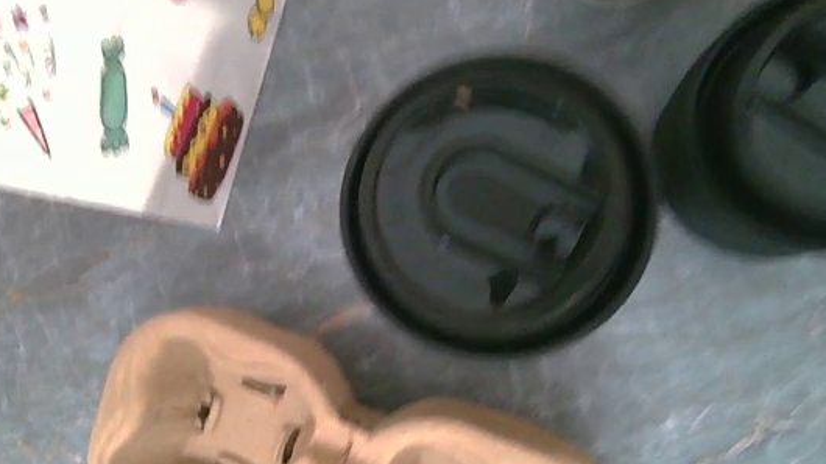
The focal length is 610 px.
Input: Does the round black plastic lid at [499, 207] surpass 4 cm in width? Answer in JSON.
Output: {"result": true}
